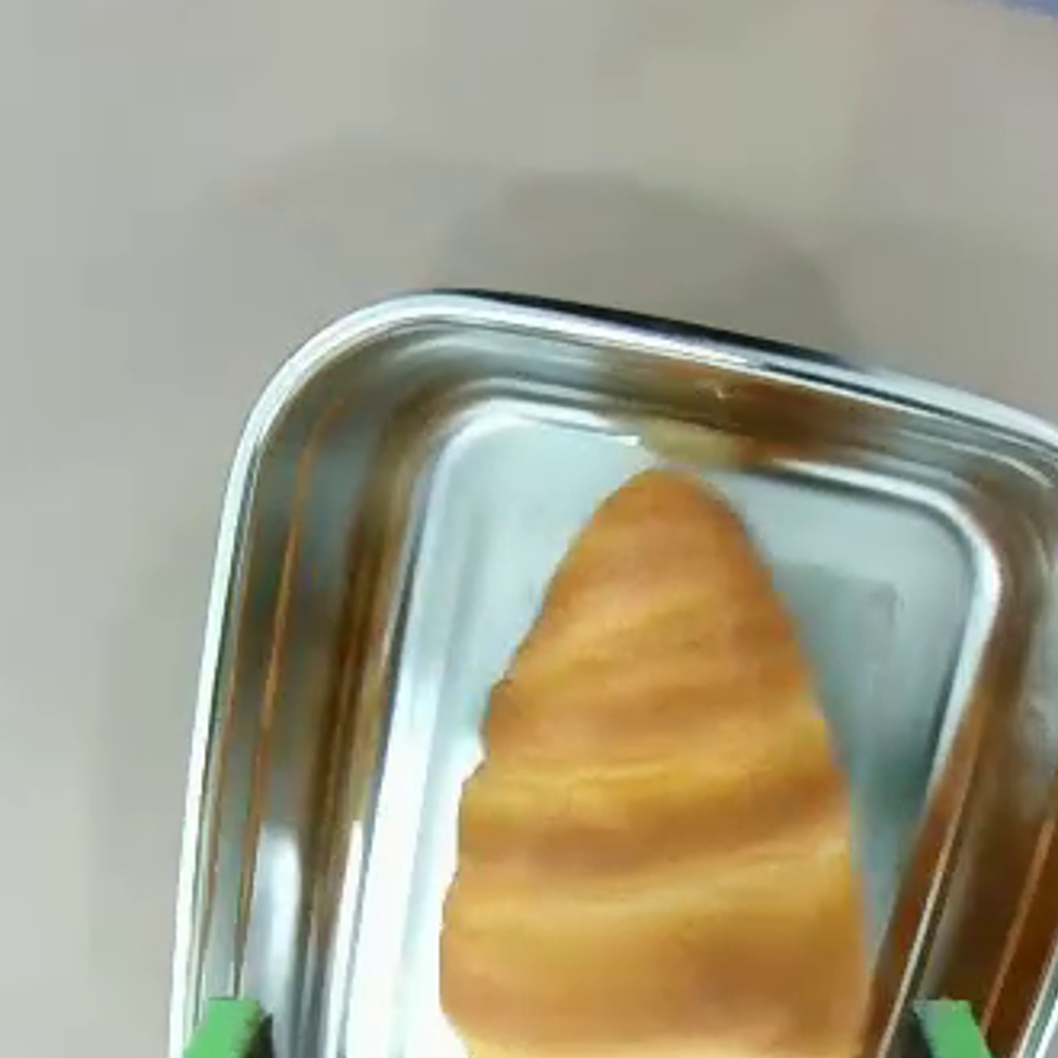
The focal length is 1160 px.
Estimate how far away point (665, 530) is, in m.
0.168
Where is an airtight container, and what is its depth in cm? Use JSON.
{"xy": [258, 540], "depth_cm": 15.5}
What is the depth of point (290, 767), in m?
0.184
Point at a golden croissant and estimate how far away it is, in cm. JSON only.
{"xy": [658, 924], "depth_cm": 16.4}
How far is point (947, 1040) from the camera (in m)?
0.118
